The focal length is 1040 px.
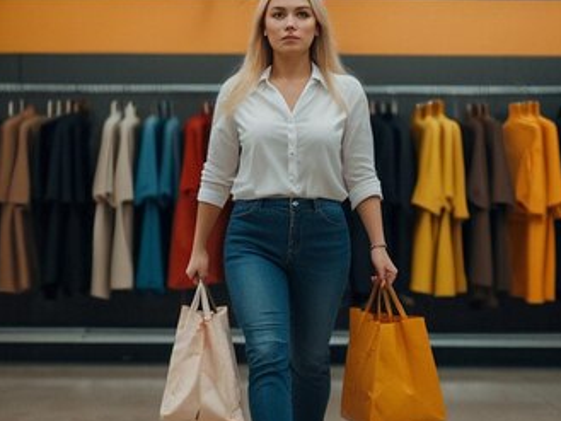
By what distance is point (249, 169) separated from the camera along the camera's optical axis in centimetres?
310

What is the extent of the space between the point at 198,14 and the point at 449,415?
10.4ft

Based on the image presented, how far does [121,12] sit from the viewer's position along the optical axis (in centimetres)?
680

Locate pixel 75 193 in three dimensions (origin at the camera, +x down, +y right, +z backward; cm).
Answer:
(-10, -121, -621)

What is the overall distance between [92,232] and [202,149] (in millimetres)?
865

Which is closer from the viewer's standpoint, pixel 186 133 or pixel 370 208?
pixel 370 208

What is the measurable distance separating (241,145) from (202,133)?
2.94 metres

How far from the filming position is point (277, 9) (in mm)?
3156

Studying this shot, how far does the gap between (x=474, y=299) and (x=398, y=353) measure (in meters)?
3.13

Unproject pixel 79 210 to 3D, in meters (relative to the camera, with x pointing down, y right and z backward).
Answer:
(0.00, -1.22, -6.33)

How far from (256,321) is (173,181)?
128 inches

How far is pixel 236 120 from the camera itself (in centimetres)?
315

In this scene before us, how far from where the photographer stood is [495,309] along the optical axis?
6781 mm

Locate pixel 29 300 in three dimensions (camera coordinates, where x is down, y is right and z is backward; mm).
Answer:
(591, -1640, -6842)

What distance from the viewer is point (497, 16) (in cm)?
676

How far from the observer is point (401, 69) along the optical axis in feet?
22.2

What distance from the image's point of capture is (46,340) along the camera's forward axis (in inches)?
256

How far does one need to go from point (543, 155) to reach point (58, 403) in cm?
306

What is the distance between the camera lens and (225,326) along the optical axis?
315cm

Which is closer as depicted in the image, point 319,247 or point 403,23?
point 319,247
